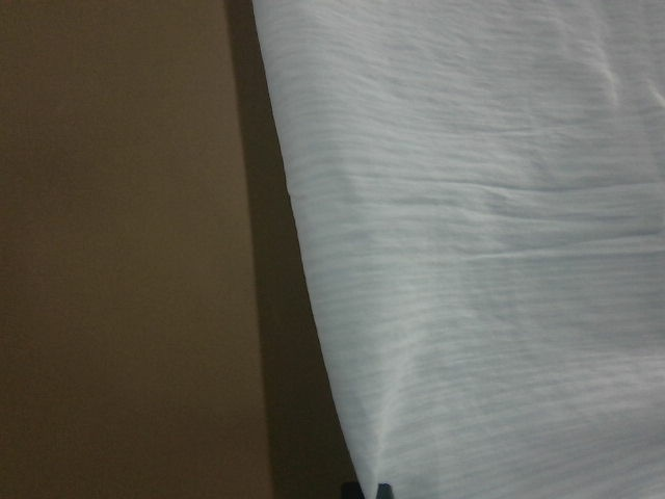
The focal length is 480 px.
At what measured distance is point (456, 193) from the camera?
207 mm

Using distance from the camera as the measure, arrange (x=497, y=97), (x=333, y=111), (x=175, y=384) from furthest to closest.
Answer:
1. (x=497, y=97)
2. (x=333, y=111)
3. (x=175, y=384)

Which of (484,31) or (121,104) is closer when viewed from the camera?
(121,104)

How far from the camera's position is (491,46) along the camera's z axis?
0.228m

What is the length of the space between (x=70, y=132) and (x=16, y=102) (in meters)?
0.024

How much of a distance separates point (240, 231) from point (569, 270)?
5.56 inches

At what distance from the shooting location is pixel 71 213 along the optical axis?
0.181 metres

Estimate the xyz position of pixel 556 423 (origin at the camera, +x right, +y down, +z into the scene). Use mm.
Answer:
(89, 68, 193)

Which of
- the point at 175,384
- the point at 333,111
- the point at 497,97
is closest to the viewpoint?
the point at 175,384

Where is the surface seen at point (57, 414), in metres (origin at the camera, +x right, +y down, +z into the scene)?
(-0.096, 0.056, 0.168)

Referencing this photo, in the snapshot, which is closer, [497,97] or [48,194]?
[48,194]

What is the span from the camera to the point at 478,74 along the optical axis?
22.4cm

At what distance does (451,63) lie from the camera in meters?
0.222

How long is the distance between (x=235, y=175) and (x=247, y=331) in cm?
6.3

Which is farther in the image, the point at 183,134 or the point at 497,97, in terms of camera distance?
the point at 497,97

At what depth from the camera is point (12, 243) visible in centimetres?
17.6

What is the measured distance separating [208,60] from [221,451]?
0.510 feet

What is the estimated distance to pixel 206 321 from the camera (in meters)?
0.182

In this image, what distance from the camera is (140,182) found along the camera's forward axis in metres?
0.188

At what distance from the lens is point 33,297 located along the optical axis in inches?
6.84

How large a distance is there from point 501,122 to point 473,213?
0.048 meters

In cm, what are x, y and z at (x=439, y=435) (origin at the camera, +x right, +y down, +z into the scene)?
(4.0, 6.9, 18.3)
